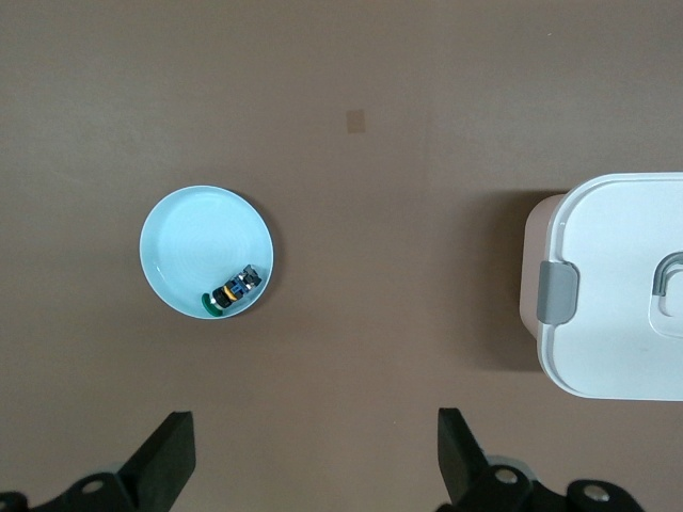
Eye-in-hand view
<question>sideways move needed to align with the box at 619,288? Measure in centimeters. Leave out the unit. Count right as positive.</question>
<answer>28.8</answer>
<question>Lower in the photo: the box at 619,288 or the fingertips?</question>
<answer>the fingertips</answer>
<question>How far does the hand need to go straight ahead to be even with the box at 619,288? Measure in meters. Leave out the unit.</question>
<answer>0.253</answer>
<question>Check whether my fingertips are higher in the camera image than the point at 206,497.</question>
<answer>yes</answer>
